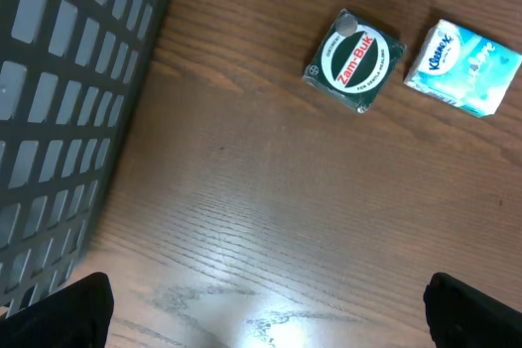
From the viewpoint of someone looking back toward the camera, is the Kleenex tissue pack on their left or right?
left

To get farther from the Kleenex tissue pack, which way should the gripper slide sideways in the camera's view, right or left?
left

